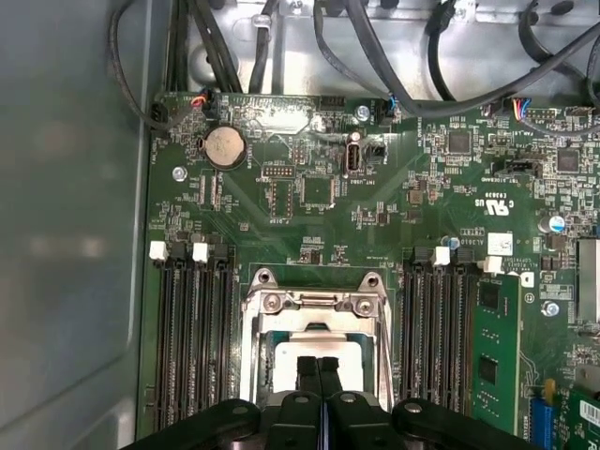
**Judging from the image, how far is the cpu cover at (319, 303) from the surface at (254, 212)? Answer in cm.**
5.7 centimeters

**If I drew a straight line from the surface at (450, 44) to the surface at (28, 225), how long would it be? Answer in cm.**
22.4 centimeters

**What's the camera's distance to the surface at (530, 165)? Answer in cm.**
18.4 centimeters

